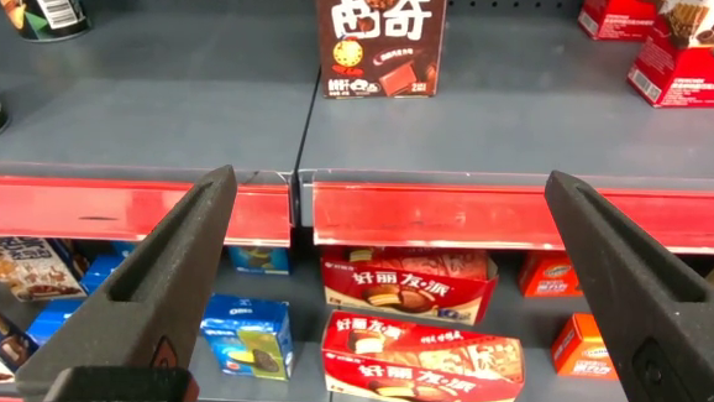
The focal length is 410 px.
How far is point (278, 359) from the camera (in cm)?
53.1
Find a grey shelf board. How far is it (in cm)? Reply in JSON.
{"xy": [176, 92], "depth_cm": 34.5}
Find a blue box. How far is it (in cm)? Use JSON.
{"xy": [245, 327], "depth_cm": 49.5}
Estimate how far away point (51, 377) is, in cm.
6.1
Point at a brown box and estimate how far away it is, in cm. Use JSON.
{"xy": [382, 6], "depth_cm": 30.0}
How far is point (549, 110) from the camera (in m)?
0.328
